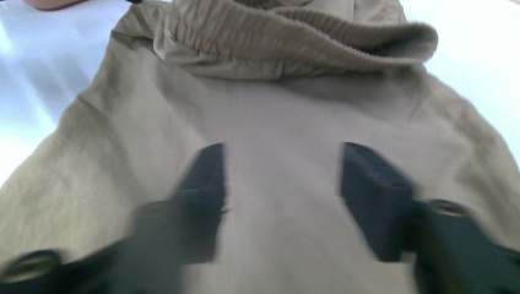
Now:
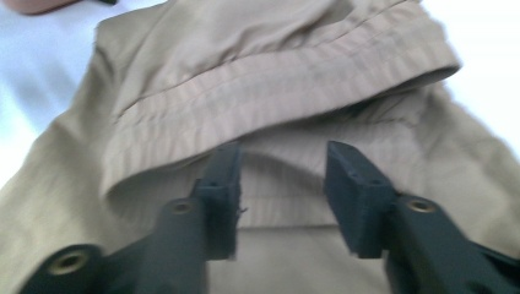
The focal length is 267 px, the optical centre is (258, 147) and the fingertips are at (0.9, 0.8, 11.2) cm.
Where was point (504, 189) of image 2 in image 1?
[471, 138]
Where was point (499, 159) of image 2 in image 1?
[466, 115]
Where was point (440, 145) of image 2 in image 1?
[419, 108]
